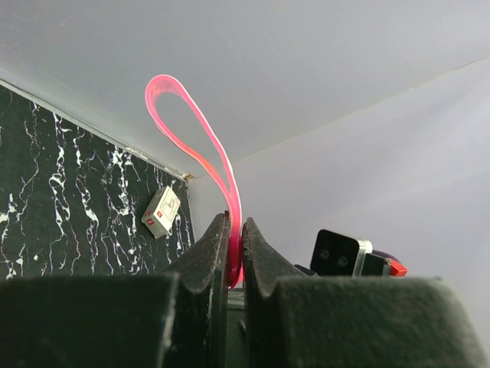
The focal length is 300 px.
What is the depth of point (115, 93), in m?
0.558
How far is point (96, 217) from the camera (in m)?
0.513
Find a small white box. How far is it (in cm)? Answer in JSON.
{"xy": [158, 216], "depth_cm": 61.8}
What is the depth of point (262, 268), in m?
0.084
